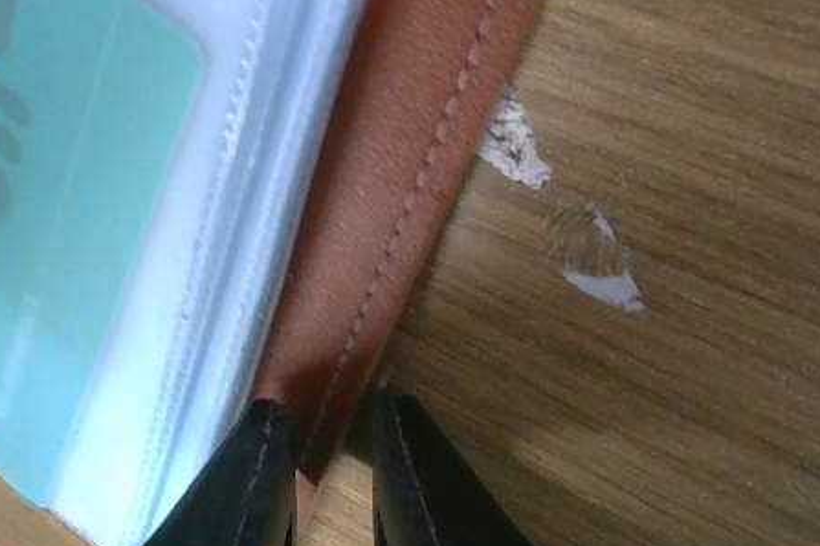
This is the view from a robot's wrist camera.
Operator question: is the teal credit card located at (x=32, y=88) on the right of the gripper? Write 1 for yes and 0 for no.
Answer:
0
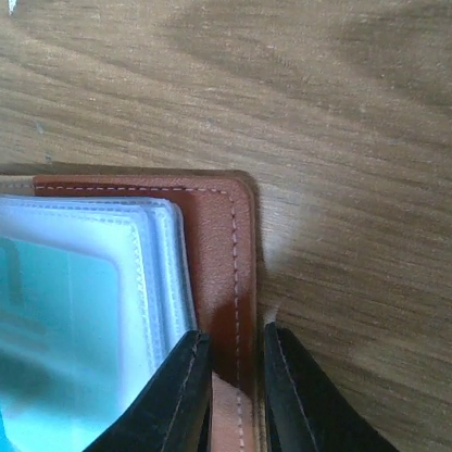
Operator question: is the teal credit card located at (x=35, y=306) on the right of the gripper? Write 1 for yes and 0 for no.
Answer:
0
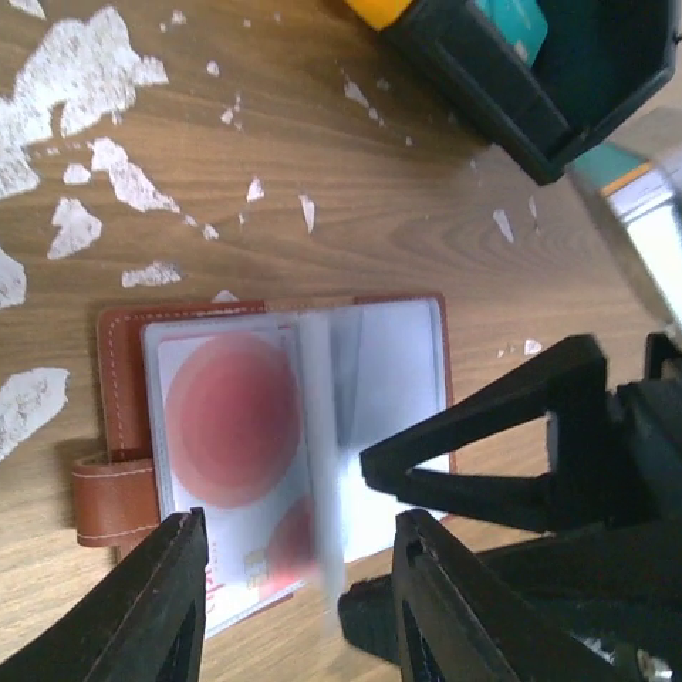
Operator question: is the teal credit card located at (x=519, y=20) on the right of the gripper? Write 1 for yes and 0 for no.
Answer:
1
